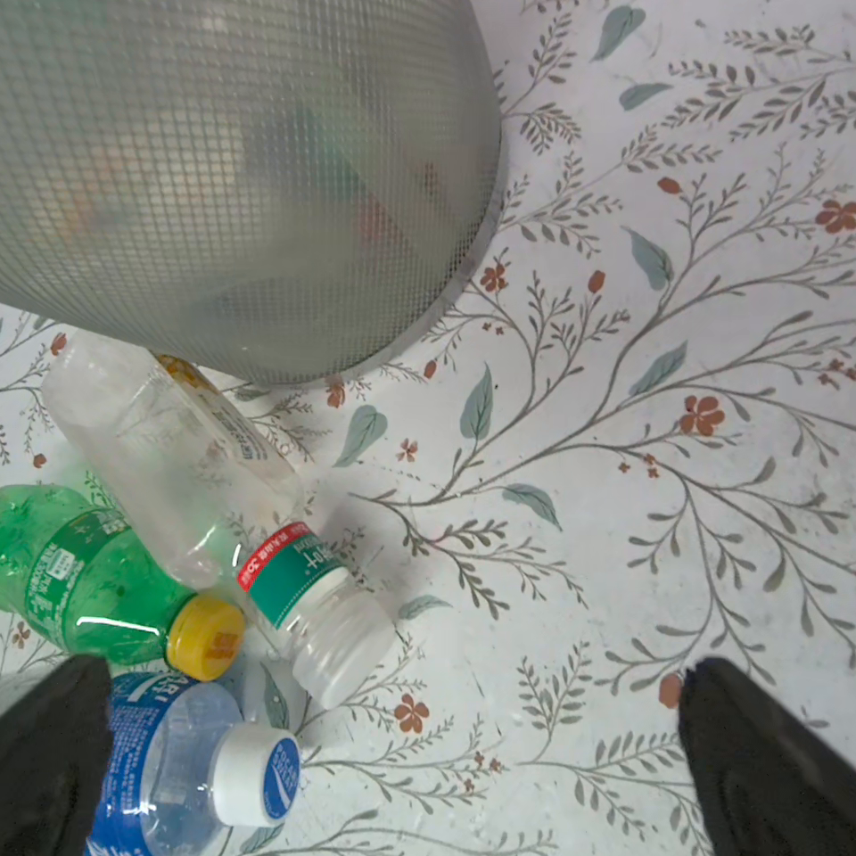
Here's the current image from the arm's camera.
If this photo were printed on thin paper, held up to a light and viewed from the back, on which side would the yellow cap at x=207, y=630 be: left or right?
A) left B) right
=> B
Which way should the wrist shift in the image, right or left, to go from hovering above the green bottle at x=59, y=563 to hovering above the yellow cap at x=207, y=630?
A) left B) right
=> B
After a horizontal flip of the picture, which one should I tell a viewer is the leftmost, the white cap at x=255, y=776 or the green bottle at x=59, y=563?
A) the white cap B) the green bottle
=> A
